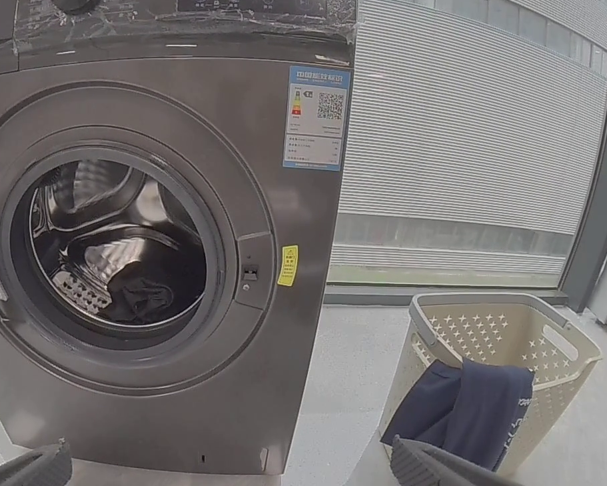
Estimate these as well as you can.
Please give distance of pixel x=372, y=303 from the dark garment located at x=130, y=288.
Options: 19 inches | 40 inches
40 inches
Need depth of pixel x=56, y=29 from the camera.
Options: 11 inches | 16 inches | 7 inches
11 inches
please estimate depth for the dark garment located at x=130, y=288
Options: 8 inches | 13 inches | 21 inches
21 inches
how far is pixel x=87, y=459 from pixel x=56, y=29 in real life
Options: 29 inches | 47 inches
29 inches
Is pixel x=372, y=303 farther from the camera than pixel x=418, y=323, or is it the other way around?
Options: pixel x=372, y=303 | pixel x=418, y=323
pixel x=372, y=303
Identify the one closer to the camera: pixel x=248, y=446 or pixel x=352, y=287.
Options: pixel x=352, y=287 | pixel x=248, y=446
pixel x=248, y=446
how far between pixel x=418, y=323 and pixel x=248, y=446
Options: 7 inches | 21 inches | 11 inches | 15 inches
15 inches
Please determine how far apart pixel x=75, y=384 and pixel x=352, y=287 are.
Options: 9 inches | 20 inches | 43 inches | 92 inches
43 inches
